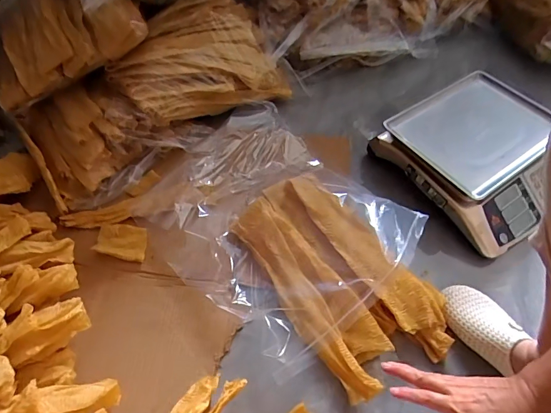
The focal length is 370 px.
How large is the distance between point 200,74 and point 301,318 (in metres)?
0.550

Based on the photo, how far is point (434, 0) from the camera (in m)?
1.048

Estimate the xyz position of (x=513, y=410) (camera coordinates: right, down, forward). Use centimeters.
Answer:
(25.8, 22.2, 43.0)

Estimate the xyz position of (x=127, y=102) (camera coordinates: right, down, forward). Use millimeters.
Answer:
(-297, -209, 732)

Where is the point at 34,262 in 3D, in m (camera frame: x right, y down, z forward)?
(-0.400, 0.092, 0.602)

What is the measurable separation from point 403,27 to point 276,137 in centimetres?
48.7

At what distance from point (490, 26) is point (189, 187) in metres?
1.011

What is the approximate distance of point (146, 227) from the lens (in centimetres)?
72.8

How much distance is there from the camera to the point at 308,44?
956 mm

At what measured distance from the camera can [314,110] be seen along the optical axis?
3.220 feet

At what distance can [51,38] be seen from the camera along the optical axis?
0.702 metres

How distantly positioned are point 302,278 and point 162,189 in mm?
330

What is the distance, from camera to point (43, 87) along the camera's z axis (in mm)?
720

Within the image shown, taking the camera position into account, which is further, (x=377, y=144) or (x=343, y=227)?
(x=377, y=144)

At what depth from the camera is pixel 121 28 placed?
68.2 cm

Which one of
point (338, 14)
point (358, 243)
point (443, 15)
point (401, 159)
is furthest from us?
point (443, 15)

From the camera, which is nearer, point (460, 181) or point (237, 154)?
point (460, 181)

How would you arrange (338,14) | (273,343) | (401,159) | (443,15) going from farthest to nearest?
(443,15) → (338,14) → (401,159) → (273,343)

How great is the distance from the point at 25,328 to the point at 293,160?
1.916 feet

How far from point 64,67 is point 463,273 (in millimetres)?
879

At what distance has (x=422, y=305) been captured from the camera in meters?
0.655

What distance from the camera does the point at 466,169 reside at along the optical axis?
753mm
